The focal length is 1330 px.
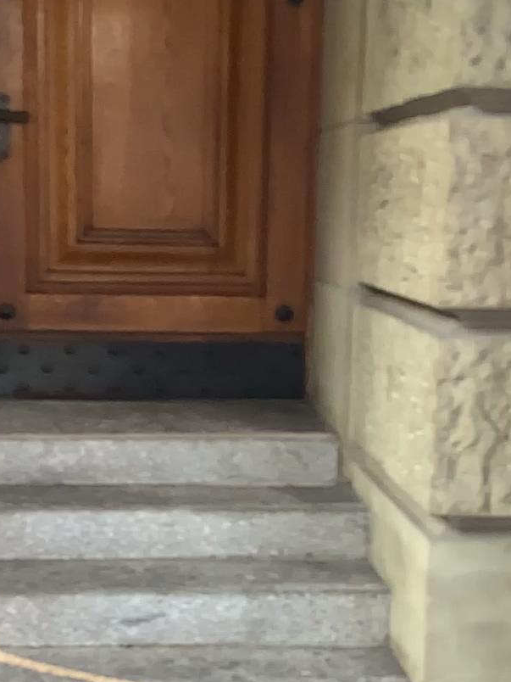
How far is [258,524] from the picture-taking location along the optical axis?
12.9 feet

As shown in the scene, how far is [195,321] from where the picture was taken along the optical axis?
4854 mm

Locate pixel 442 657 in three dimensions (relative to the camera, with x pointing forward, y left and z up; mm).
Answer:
(3346, -477, -804)

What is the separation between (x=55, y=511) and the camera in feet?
13.0

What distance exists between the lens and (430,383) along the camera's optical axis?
3.32m

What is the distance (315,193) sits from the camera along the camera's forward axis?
4.73 m

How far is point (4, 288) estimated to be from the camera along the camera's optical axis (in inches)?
187

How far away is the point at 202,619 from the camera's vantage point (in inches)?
143

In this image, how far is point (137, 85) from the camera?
15.5 feet

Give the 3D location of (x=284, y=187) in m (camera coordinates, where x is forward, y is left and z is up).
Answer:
(4.81, -0.10, 0.55)

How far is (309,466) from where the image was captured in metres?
4.24
